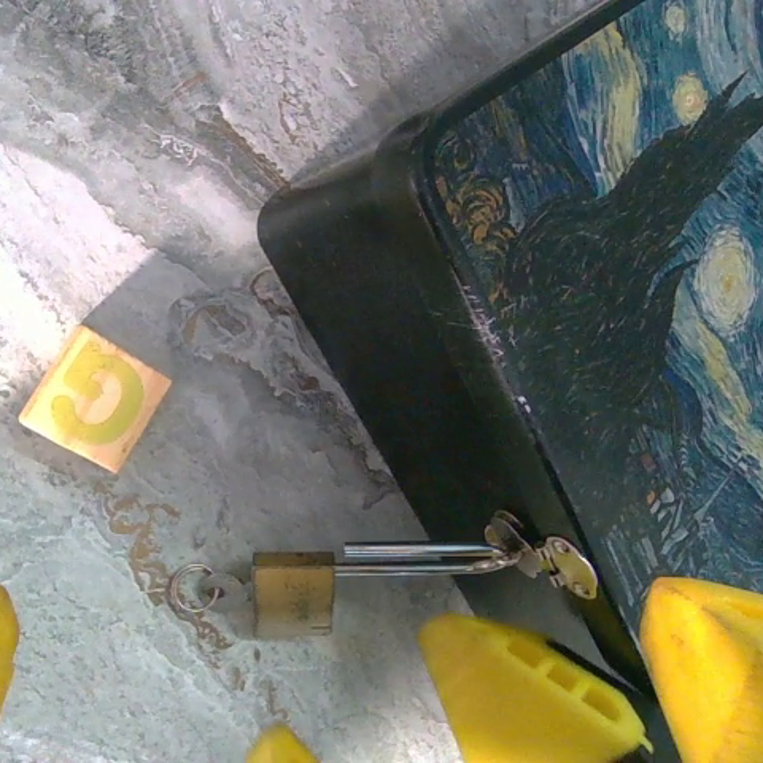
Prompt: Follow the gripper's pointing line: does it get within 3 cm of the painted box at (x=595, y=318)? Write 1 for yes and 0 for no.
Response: 0

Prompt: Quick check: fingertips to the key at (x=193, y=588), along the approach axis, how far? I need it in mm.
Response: About 82 mm.

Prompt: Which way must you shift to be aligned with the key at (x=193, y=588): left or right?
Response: Left.

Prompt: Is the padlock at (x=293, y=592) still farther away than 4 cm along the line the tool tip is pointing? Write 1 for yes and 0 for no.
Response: 1

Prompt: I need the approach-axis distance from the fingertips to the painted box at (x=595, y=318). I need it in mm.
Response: About 81 mm.

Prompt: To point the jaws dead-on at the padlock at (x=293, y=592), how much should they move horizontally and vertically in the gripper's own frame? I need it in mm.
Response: 9 mm left, then 70 mm down.

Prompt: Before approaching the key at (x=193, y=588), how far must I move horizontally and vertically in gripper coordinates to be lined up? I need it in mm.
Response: 42 mm left, then 73 mm down.

